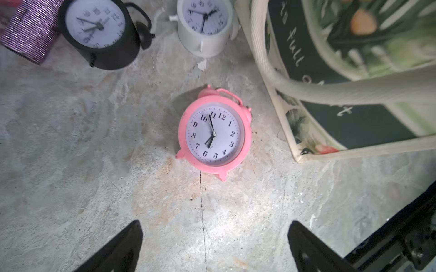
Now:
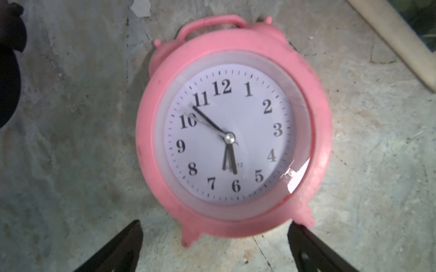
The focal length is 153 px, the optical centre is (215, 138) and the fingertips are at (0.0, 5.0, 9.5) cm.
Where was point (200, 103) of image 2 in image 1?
[211, 115]
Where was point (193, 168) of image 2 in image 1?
[194, 135]
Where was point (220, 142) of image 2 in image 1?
[210, 133]
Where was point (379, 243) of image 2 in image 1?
[256, 220]
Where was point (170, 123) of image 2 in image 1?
[197, 114]
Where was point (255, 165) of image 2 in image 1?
[216, 151]
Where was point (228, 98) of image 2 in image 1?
[221, 121]
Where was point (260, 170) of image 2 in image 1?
[217, 154]
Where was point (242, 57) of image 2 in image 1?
[233, 112]
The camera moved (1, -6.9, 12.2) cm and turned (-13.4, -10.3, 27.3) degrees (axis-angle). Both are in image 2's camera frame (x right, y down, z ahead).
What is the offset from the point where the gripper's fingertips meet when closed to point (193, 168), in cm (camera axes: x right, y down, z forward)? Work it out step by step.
Same point in image 1: (194, 135)
Lens distortion: small
Corrected for the turn = (194, 135) rotated by (13.4, 10.3, -27.3) degrees = (213, 104)
Parallax in y = 104 - 168 = -64 px
Pixels from centre = 104 - 138 = -34 px
Depth = (focal length * move down - pixels from centre * move ahead) / parallax = (153 * (-6.9) - (-34) * 12.2) / (-64) = (-1055.7 - (-414.8)) / (-64) = -640.9 / (-64) = 10.0 cm
Right of the camera ~ -1.4 cm
Down from the camera ~ 1.8 cm
Offset = (right, down, depth) - fingertips = (-1.4, 1.8, 10.0) - (0.0, 5.0, 9.5) = (-1.4, -3.2, 0.5) cm
Between the fingers? no
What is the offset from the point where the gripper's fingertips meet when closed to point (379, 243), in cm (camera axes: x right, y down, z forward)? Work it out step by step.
Same point in image 1: (256, 220)
Lens distortion: small
Corrected for the turn = (256, 220) rotated by (13.4, 10.3, -27.3) degrees = (308, 151)
Parallax in y = 151 - 243 = -92 px
Pixels from centre = 151 - 138 = 13 px
Depth = (focal length * move down - pixels from centre * move ahead) / parallax = (153 * (-6.9) - 13 * 12.2) / (-92) = (-1055.7 - 158.6) / (-92) = -1214.3 / (-92) = 13.2 cm
Right of the camera ~ 14.3 cm
Down from the camera ~ 8.4 cm
Offset = (right, down, depth) - fingertips = (14.3, 8.4, 13.2) - (0.0, 5.0, 9.5) = (14.3, 3.4, 3.7) cm
Between the fingers? no
